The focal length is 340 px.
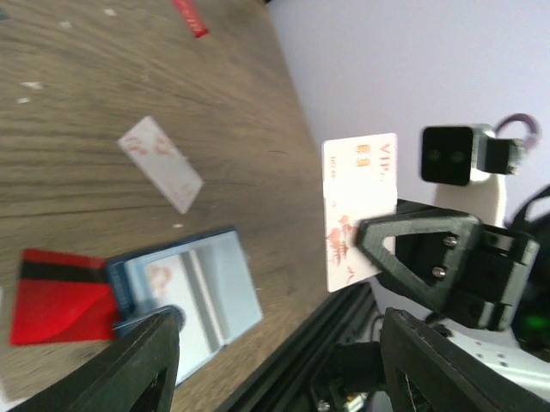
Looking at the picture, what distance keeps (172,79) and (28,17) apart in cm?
14.1

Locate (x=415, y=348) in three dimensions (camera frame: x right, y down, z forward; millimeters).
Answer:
(30, 30, 72)

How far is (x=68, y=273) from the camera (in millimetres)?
208

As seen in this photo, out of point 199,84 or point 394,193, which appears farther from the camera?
point 199,84

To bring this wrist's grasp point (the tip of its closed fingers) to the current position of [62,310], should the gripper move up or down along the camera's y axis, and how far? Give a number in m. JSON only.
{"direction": "down", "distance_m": 0.026}

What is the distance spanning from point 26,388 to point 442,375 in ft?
0.672

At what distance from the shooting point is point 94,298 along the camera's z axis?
0.217 metres

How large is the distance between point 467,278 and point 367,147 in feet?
0.371

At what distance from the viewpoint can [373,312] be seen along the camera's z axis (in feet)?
2.344

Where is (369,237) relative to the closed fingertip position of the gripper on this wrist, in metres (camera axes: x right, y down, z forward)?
(0.050, -0.019, 0.095)

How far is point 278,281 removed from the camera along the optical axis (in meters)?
0.429

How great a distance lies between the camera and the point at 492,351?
1.342ft

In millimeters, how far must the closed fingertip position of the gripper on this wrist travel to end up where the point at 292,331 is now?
343

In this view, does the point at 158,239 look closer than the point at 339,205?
No

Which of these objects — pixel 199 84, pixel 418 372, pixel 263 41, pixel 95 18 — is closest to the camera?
pixel 418 372

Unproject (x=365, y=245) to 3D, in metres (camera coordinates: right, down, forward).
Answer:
(0.049, 0.020, 0.190)

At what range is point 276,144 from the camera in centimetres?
55.7

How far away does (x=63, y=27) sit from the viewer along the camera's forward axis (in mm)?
265

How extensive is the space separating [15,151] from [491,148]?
0.302 metres

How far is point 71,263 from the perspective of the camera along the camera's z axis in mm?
212

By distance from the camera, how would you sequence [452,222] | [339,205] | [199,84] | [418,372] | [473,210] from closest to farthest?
[418,372] < [339,205] < [452,222] < [473,210] < [199,84]

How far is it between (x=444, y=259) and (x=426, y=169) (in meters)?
0.076

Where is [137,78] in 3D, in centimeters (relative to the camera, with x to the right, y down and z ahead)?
(-13.5, -12.5, 32.0)

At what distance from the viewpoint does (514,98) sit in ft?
2.031

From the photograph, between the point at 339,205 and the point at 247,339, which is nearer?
the point at 339,205

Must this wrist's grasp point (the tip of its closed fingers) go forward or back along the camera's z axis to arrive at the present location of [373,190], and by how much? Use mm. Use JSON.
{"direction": "forward", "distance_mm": 100}

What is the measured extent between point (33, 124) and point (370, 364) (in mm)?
435
